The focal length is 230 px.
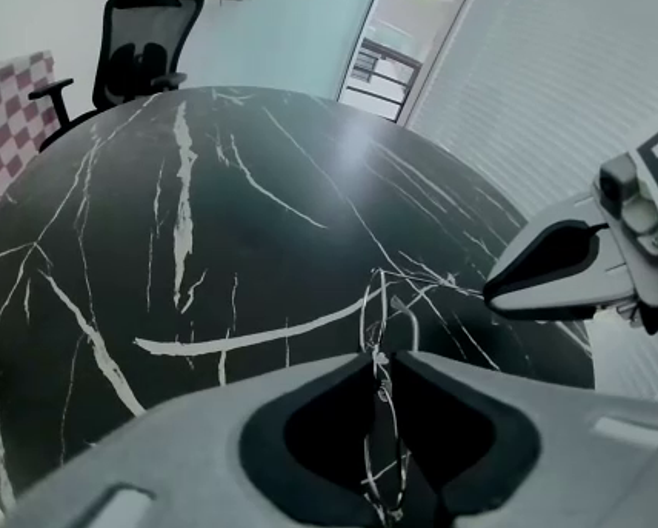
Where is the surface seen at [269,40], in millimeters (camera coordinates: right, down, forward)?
(-438, -1326, 1072)

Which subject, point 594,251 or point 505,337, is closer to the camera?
point 594,251

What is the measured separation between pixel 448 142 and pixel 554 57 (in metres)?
0.389

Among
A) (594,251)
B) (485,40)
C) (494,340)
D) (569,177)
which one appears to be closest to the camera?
(594,251)

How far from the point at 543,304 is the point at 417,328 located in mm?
91

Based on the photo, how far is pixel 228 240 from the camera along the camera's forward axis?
0.180m

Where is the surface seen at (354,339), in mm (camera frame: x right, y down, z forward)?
(16, 50, 150)

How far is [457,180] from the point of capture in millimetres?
387

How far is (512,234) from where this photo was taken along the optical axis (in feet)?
1.001

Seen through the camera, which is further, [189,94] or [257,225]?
[189,94]

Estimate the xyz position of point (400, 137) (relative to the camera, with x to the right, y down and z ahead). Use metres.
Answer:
(0.154, -0.289, 0.464)

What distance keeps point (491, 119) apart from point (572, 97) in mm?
223

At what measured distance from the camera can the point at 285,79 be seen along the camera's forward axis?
1.285 m

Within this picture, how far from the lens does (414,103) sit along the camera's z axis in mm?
714

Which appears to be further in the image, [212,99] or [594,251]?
[212,99]

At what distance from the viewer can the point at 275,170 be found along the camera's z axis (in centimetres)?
25.5

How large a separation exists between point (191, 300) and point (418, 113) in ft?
2.938

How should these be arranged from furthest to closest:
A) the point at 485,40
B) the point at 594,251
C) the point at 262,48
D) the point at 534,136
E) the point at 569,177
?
the point at 262,48, the point at 485,40, the point at 534,136, the point at 569,177, the point at 594,251

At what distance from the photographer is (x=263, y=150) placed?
27.9cm

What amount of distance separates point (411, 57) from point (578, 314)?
229.8 cm

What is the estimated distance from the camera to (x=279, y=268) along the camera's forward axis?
0.571 feet

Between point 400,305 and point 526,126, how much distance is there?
1.889 ft

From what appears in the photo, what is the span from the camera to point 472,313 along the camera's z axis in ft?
0.599
